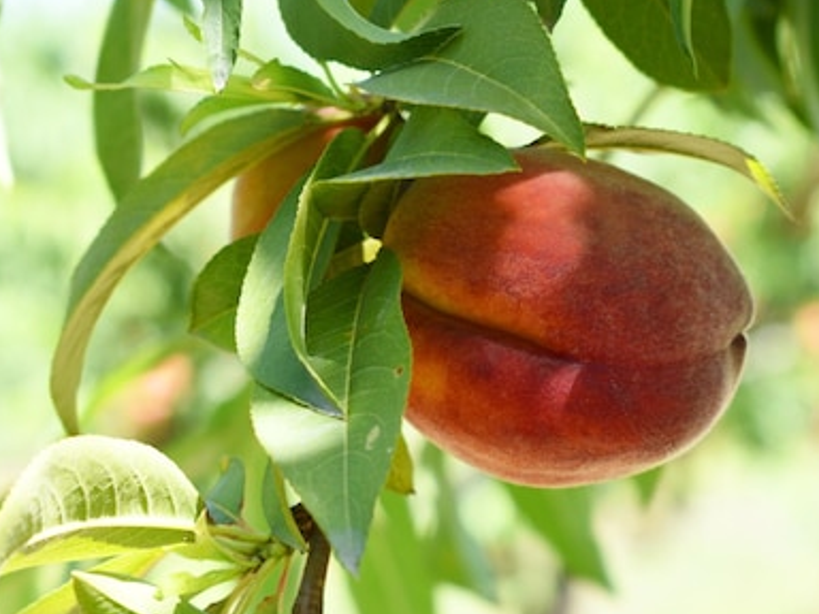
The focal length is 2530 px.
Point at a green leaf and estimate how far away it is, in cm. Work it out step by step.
Position in the image: (150, 229)
Edges: (52, 395), (269, 109)
Size in pixels = √((269 - 52)² + (395 - 109)²) = 359 px
Real size ≈ 7.3 cm
Distance from the camera = focal length · real size / size in pixels = 2530 · 7.3 / 359 = 51.4 cm
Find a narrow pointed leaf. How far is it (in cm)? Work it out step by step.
Position in the image: (363, 401)
Edges: (338, 555), (380, 252)
Size in pixels = √((380 - 338)² + (555 - 252)²) = 306 px
Real size ≈ 5.2 cm
Distance from the camera = focal length · real size / size in pixels = 2530 · 5.2 / 306 = 43.0 cm
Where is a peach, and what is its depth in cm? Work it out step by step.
Position in the image: (564, 320)
Edges: (384, 239), (730, 393)
Size in pixels = √((730 - 384)² + (393 - 239)²) = 379 px
Real size ≈ 7.4 cm
Distance from the camera = focal length · real size / size in pixels = 2530 · 7.4 / 379 = 49.4 cm
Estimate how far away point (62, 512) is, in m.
0.464
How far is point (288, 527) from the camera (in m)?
0.473
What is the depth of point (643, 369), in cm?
50.0
